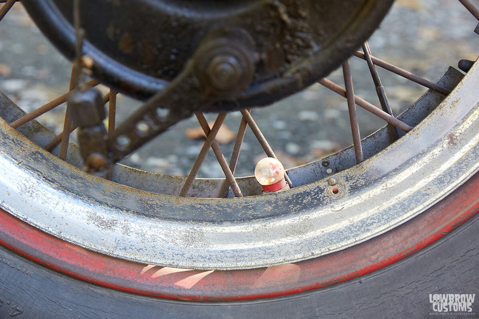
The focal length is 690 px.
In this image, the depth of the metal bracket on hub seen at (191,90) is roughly 14.8in.
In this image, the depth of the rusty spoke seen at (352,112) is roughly 19.8in.
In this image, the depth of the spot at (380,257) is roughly 18.1in.
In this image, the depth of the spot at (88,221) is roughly 18.6in.
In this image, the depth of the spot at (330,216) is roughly 18.8in.
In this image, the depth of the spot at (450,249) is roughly 17.9in.
